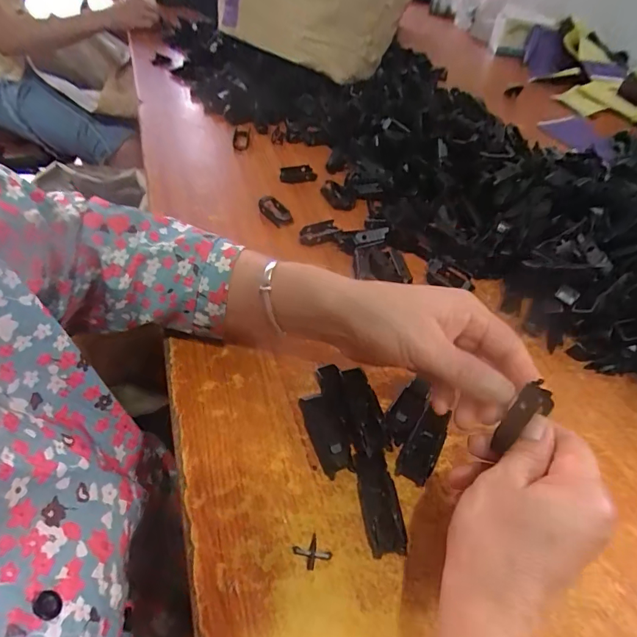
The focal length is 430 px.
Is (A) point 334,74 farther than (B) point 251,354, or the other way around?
(A) point 334,74

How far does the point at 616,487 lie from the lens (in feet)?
1.038

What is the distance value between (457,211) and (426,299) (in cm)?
24.9

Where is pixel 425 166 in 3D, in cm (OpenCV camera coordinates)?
(13.4, -19.0, 54.0)

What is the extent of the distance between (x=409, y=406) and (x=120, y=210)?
10.53 inches

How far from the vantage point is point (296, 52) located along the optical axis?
2.407 ft

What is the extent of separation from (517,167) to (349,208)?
205 mm

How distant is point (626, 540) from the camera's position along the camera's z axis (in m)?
0.293

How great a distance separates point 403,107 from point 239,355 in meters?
0.463

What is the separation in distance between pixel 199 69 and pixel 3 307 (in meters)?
0.727

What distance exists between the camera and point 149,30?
989 mm

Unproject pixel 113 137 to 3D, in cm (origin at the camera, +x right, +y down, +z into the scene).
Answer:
(-46.7, -41.2, 97.8)

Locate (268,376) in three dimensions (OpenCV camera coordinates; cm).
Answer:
(-4.2, 4.9, 36.2)

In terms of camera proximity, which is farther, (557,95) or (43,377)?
(557,95)

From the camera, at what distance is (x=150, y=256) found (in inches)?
12.53

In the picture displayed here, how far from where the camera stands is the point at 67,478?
233 millimetres

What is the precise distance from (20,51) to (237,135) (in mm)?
702

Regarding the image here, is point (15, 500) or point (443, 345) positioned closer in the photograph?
point (15, 500)

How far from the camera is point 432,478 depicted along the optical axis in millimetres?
310

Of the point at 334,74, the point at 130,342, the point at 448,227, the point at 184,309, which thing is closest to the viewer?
the point at 184,309

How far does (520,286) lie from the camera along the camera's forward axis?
0.438m

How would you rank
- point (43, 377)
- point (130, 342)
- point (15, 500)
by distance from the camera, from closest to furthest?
point (15, 500) < point (43, 377) < point (130, 342)

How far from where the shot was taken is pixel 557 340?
0.404m
